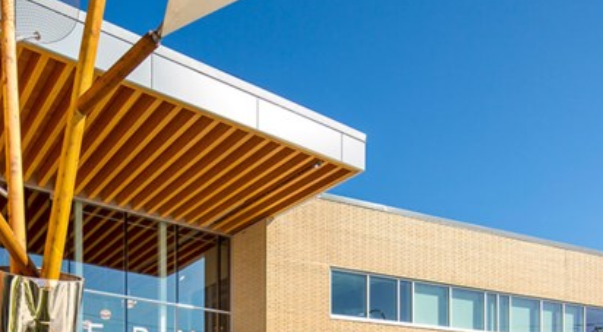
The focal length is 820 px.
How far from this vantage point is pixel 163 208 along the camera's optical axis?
70.1ft

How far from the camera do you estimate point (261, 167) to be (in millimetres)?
19809

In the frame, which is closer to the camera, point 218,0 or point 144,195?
point 218,0

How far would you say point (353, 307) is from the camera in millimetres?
24862

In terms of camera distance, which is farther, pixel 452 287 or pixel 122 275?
pixel 452 287

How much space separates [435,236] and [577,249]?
790 cm

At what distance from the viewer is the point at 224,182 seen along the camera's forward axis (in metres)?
20.3

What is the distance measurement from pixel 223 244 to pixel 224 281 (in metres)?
1.09

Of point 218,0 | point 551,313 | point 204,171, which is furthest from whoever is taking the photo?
point 551,313

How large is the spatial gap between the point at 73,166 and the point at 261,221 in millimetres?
11839

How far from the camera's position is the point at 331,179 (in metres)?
20.6

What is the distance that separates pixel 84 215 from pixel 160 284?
9.36ft

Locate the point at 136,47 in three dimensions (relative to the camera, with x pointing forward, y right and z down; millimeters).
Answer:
(10703, -2140, -1529)

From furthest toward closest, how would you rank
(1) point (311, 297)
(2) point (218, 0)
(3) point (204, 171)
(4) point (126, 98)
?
1. (1) point (311, 297)
2. (3) point (204, 171)
3. (4) point (126, 98)
4. (2) point (218, 0)

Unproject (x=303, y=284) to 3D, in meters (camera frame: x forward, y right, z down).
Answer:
(23.54, 0.05, 3.42)

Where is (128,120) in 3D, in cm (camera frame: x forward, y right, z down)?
(1682, -356, -92)

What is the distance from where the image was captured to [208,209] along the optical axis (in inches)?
865

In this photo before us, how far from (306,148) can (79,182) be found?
209 inches

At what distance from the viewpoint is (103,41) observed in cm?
1464

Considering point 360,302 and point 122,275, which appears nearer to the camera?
point 122,275

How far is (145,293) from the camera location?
21390 millimetres

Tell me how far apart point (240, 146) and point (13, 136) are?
25.7 ft

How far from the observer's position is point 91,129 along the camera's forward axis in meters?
16.7
